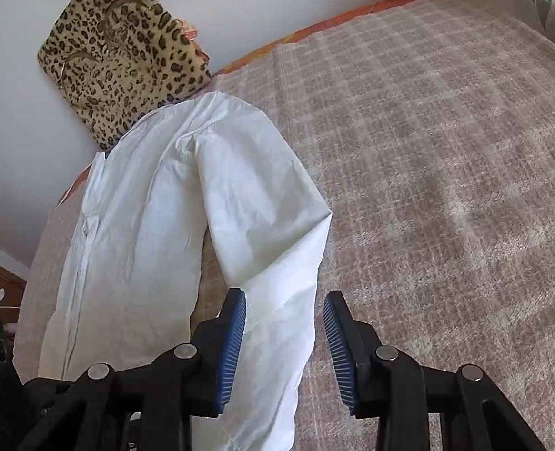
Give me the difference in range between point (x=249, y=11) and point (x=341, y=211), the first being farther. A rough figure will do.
26 centimeters
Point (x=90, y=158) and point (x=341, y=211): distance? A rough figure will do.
89 centimeters
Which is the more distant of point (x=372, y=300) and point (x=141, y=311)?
point (x=141, y=311)
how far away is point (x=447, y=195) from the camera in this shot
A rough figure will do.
18 centimeters
